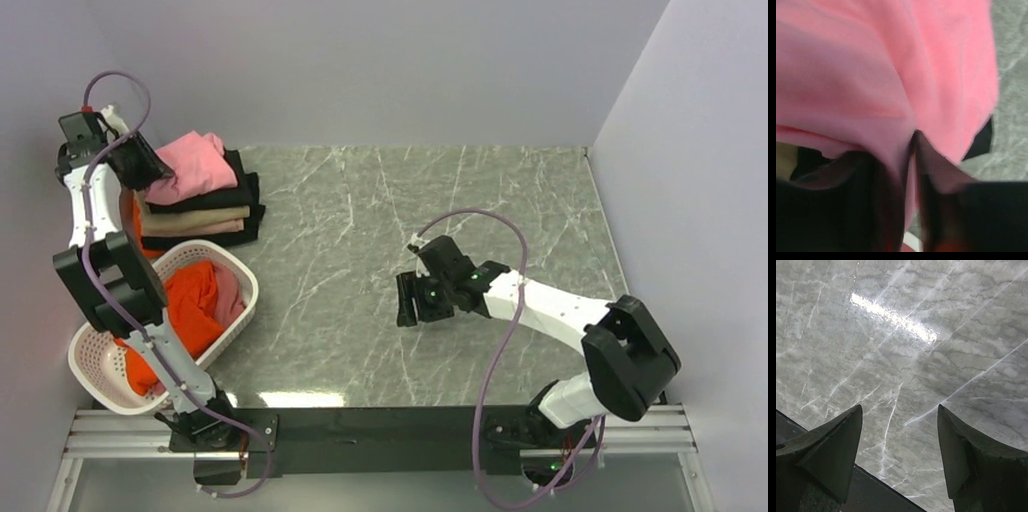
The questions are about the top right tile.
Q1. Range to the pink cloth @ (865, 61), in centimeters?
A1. 12.9 cm

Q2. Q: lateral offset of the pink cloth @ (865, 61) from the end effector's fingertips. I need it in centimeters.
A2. left by 1.7 cm

